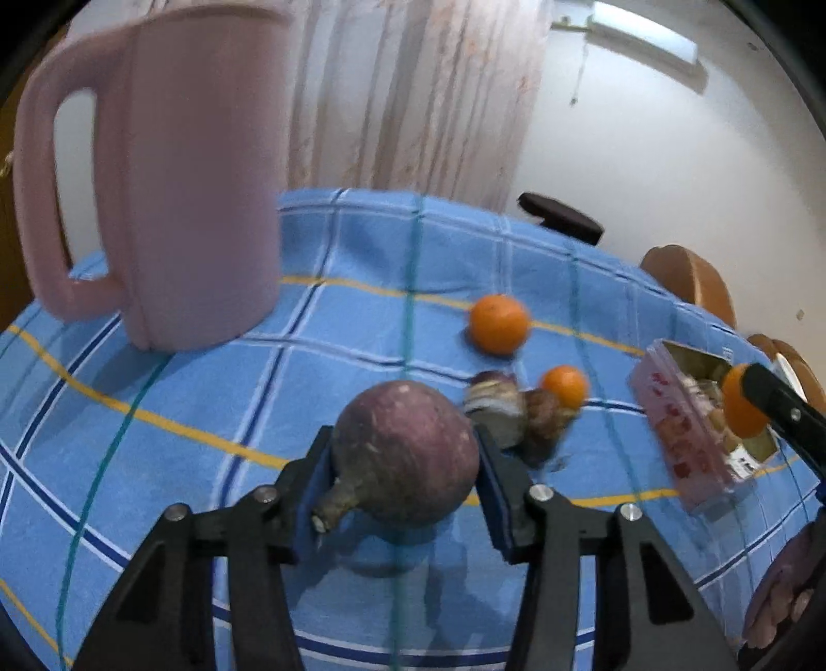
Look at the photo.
Operator: From the camera's perspective, is 'to the left of the round purple-brown fruit seen at x=406, y=460' a wrong description of where the tall pink jug is?
Robot: no
Operator: In a mirror-image copy of this picture, where would the tall pink jug be relative to the round purple-brown fruit seen at x=406, y=460: right or left?
Robot: right
Operator: Would a line sliding down from the top of the photo reach the round purple-brown fruit seen at x=406, y=460 before the tall pink jug?
Robot: no
